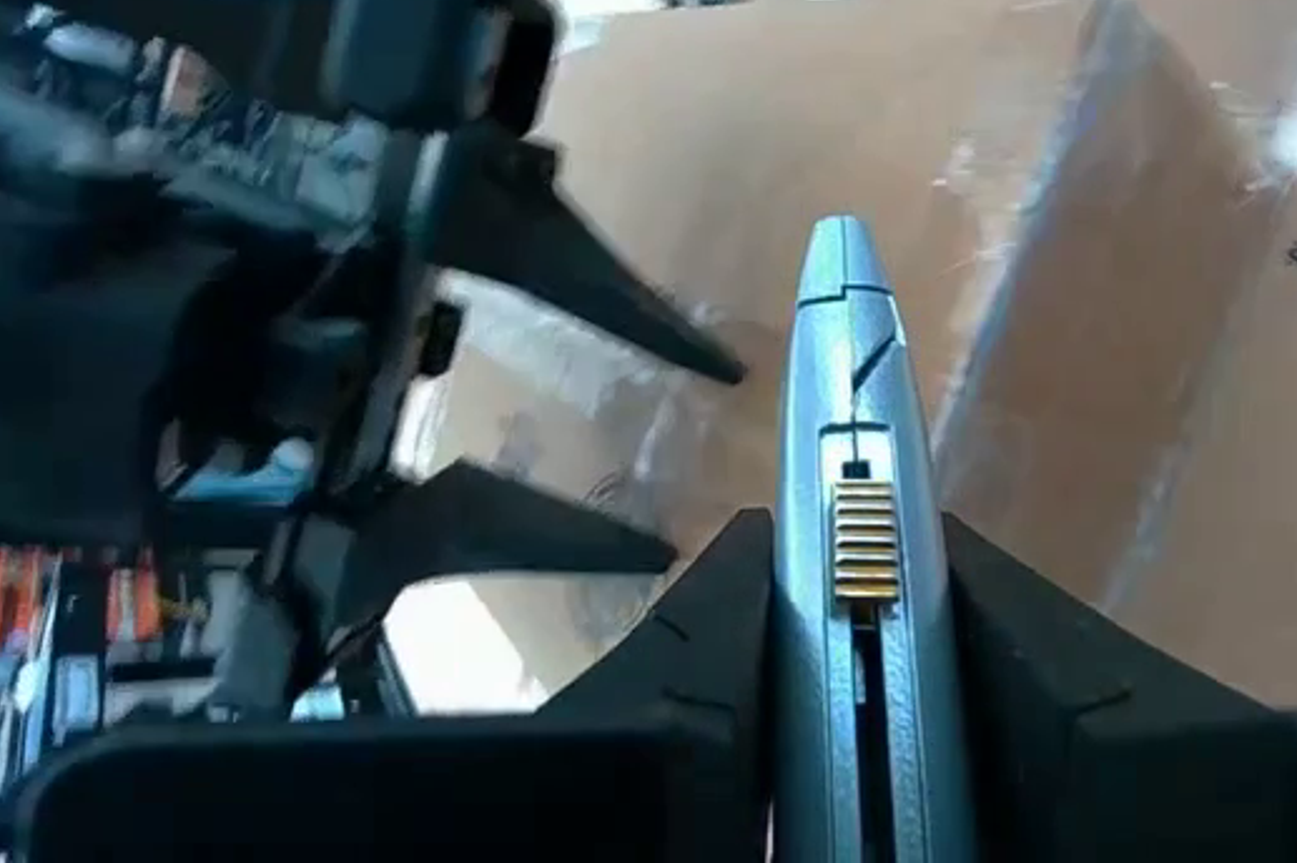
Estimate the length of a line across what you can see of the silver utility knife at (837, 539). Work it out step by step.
Actual size ≈ 1.6 cm
Edge pixels: (778, 539), (942, 539)
Apparent size = 942 - 778 = 164 px
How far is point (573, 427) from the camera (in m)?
0.255
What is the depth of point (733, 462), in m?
0.199
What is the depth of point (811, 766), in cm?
6.8
